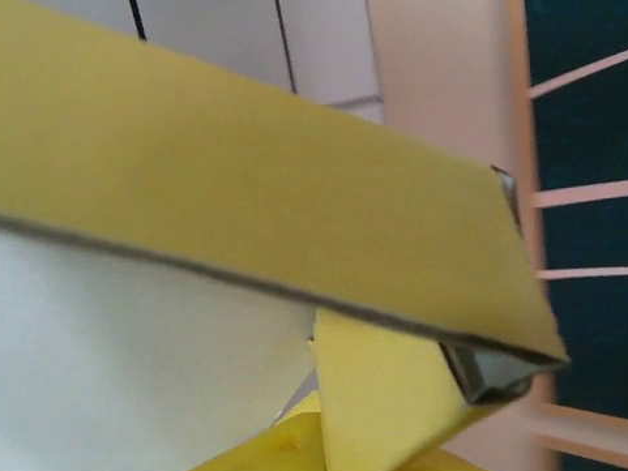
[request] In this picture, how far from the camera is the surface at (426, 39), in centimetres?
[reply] It's about 36.4cm away.
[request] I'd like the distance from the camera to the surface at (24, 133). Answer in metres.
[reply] Close to 0.041m.
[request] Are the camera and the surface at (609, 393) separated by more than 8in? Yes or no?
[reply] yes
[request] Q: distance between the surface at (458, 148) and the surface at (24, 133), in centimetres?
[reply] Just about 36.2cm.
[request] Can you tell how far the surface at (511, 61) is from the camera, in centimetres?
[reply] It's about 33.5cm away.
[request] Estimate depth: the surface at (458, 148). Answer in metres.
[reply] Somewhere near 0.375m.
